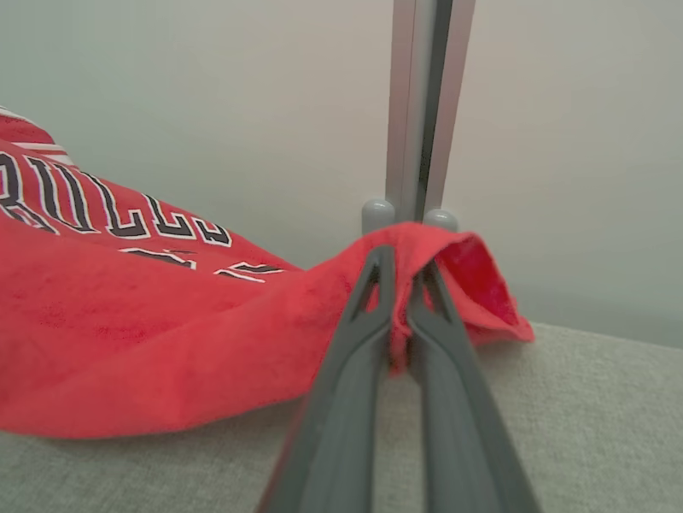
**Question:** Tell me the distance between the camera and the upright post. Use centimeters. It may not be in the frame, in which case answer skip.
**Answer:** 37.4 cm

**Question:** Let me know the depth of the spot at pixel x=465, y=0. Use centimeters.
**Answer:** 31.6 cm

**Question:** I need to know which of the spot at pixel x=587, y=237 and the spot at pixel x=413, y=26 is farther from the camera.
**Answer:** The spot at pixel x=587, y=237

